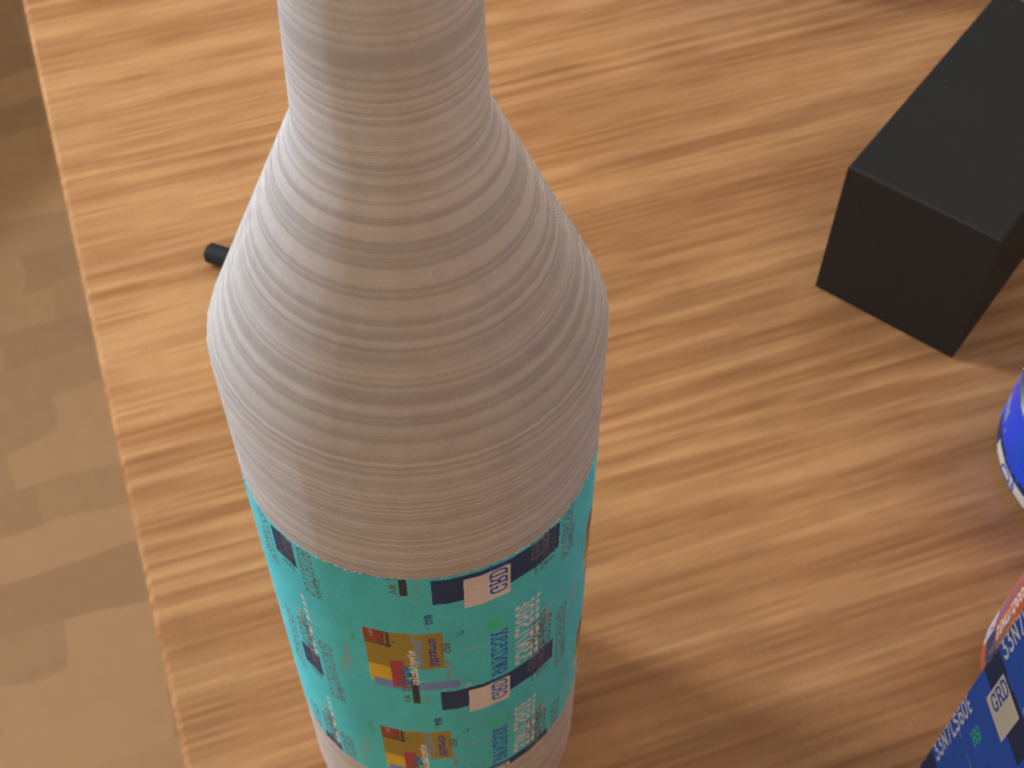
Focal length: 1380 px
- Find how much deeper point <573, 463> is than point <401, 190> in this image. [cm]
- 5.4 cm.
- Is the gap between the camera and point <567, 355> smaller than 40 cm? Write 1 for yes and 0 for no.
- 1
- Quick one: depth of point <880, 595>? [cm]
- 43.4 cm.
- Estimate how far from the lens point <800, 59> is. [cm]
- 58.4 cm.
- What's the camera depth reading for point <467, 668>? [cm]
- 30.4 cm.
- Find the depth of point <867, 272>. [cm]
- 48.7 cm.
